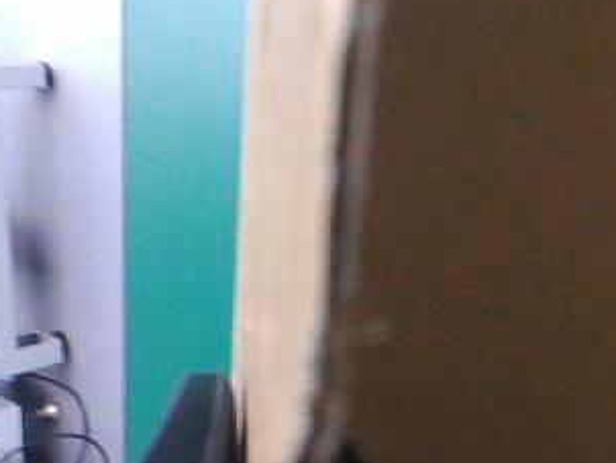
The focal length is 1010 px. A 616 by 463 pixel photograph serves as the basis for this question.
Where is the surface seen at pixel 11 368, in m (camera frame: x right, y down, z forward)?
(-0.581, 0.268, 1.963)

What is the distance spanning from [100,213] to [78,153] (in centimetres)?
12.7

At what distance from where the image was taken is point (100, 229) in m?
1.880

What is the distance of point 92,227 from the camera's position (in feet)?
6.215

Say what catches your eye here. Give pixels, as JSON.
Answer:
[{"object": "board", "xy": [576, 151]}]

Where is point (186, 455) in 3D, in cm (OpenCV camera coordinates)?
(-1.1, 2.1, 9.5)

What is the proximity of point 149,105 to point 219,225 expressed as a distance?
72mm

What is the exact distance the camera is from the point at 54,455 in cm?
207.7

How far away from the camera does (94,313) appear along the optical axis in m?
1.926

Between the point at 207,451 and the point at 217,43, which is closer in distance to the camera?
the point at 207,451

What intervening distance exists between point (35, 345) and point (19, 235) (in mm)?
239

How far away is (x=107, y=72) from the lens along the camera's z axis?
1795 mm

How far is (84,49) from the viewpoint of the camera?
6.039 ft

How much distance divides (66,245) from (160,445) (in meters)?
1.929

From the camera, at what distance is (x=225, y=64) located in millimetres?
428

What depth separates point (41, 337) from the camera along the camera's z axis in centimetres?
205.1
